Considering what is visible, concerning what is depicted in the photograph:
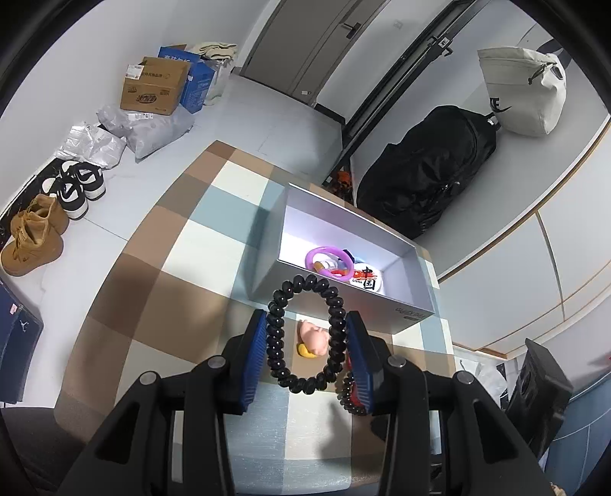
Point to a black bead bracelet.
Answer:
[301, 336]

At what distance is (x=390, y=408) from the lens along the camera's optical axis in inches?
2.39

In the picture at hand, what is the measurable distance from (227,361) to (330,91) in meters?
2.518

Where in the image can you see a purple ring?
(328,261)

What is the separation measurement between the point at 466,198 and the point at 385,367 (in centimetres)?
59.5

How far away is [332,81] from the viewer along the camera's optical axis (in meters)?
1.807

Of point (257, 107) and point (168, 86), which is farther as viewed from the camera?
point (257, 107)

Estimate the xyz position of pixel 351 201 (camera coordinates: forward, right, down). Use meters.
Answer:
(1.122, 0.231, -0.292)

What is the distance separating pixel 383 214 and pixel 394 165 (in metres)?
0.139

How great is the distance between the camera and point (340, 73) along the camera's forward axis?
5.661 ft

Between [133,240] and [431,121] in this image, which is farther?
[431,121]

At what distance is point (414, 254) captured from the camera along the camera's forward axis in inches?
10.67

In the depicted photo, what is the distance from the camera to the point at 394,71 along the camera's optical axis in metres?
1.424

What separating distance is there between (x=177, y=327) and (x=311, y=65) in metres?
2.465

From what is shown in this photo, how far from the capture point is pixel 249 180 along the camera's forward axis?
28.4cm

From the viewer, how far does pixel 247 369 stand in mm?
72

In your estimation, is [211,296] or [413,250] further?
[413,250]

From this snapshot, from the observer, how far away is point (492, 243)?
401mm

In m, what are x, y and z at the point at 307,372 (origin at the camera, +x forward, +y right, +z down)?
(0.184, 0.002, 0.095)
